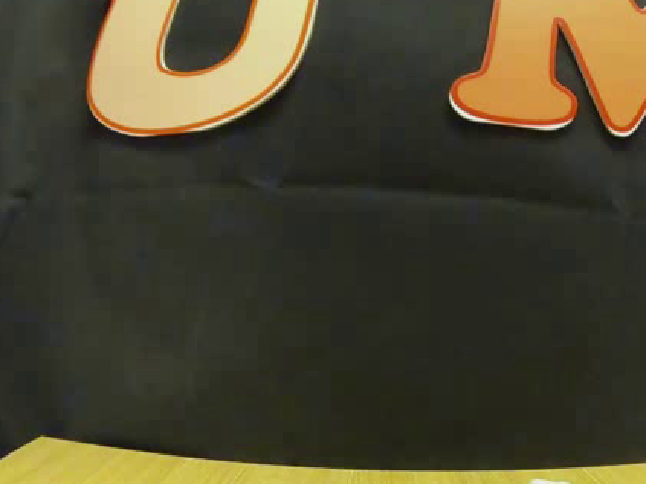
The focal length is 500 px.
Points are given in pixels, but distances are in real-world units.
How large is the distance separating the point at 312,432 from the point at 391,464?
0.094 meters

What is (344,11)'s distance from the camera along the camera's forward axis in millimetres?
458

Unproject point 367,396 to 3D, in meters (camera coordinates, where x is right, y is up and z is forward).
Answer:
(0.042, -0.174, 0.464)

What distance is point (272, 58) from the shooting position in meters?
0.471

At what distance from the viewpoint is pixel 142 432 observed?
0.515 m

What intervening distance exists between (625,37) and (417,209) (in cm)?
31.0

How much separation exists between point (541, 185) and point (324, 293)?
0.240 metres

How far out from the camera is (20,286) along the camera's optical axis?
531 millimetres

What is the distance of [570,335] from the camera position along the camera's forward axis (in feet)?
1.420

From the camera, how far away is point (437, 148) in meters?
0.448

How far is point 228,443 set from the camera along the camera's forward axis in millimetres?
494

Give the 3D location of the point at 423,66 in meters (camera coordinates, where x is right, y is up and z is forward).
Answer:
(0.087, 0.199, 0.447)

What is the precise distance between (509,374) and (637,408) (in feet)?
0.545

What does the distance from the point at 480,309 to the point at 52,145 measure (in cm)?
53.6

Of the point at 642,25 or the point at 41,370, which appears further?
the point at 41,370

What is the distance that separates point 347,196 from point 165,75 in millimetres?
259

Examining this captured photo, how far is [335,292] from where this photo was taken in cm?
46.7

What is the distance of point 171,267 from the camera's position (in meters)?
0.498

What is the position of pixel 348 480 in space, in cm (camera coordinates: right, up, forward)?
(1.8, -27.5, 44.6)
